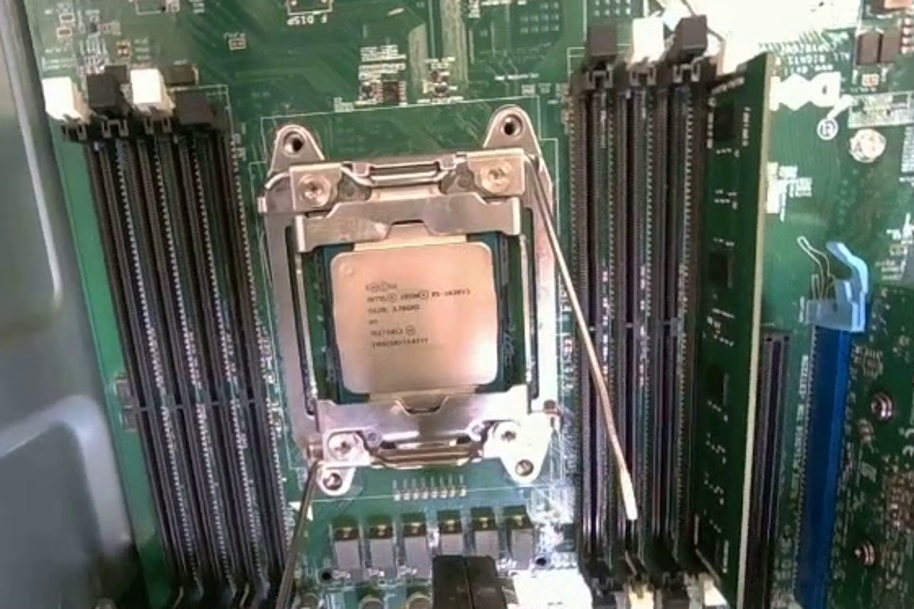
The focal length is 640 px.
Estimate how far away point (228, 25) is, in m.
0.159
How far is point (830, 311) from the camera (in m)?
0.171
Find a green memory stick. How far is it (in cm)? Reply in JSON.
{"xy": [735, 305], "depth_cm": 15.2}
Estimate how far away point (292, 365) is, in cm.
18.0
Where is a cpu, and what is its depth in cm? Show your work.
Pixel: (404, 316)
Endpoints: (333, 324), (498, 313)
Size in the image = √((498 - 333)² + (324 - 313)²) = 165 px
Physical size ≈ 4.4 cm
Distance from the camera = focal length × physical size / size in the image = 640 × 4.4 / 165 = 17.1 cm
